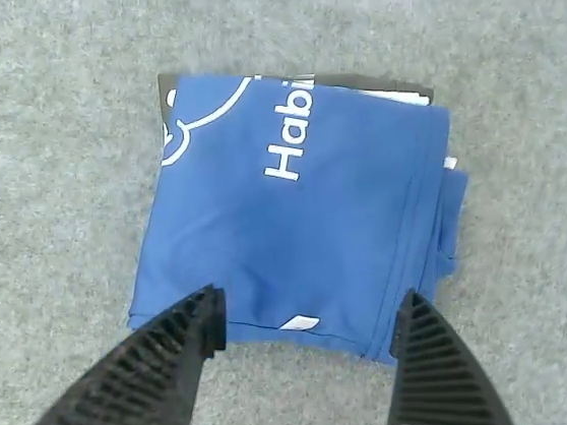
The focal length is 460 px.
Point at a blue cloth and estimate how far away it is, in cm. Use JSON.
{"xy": [307, 198], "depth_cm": 25.2}
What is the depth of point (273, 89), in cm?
25.5
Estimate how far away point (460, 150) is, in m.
0.328
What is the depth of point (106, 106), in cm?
29.3
